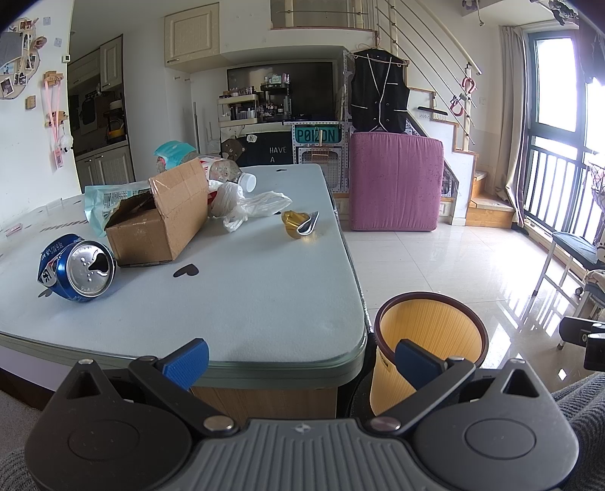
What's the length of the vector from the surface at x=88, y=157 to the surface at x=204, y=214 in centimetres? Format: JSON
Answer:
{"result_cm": 286.9}
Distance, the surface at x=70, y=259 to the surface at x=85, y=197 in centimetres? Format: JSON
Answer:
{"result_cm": 21.7}
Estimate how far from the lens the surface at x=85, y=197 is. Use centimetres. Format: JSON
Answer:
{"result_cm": 34.5}
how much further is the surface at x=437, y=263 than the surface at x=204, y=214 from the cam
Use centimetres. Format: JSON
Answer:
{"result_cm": 140.6}
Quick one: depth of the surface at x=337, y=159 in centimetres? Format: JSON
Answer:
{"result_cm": 206.9}
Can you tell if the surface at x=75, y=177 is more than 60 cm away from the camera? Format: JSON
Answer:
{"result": true}
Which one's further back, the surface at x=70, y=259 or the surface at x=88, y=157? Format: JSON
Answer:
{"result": "surface at x=88, y=157"}
